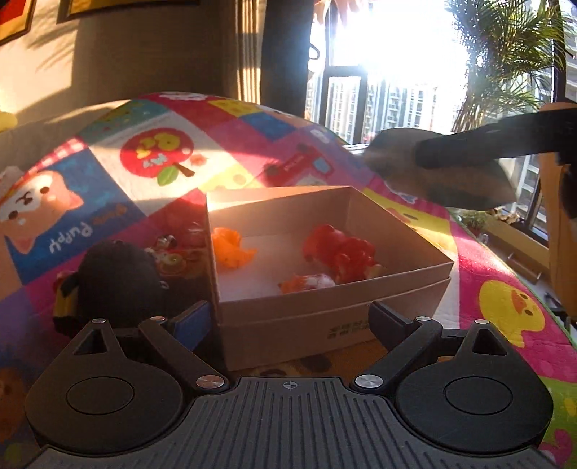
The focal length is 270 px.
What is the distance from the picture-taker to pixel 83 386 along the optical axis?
0.044 meters

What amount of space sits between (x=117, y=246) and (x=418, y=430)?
19.7 cm

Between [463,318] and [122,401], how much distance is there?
30.0 centimetres

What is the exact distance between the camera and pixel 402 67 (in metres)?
2.185

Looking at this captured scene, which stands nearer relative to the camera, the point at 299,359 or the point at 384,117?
the point at 299,359

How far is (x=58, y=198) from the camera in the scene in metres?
0.267

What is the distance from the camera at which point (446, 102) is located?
2.001m

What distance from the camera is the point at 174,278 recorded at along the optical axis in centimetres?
21.1

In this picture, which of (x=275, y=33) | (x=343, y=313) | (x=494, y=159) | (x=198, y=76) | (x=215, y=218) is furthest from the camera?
(x=198, y=76)

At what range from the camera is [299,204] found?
34.5 cm

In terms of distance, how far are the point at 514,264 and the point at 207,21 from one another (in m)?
2.341

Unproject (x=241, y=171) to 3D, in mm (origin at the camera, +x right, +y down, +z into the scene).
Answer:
(-82, -114, 448)

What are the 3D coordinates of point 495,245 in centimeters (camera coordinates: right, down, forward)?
(150.4, 5.3, 154.6)

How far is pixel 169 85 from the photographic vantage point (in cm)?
106.1

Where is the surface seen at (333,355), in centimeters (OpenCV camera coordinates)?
(3.5, 9.3, 19.7)

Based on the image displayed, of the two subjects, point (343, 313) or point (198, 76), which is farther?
point (198, 76)

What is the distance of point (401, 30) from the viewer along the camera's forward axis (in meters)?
1.931

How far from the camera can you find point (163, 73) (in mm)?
1017

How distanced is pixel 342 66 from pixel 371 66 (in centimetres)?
43.8

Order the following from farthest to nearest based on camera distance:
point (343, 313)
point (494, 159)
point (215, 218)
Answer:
point (215, 218) → point (343, 313) → point (494, 159)

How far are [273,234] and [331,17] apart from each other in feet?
10.596

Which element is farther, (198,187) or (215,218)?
(198,187)

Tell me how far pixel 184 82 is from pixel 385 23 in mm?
2289
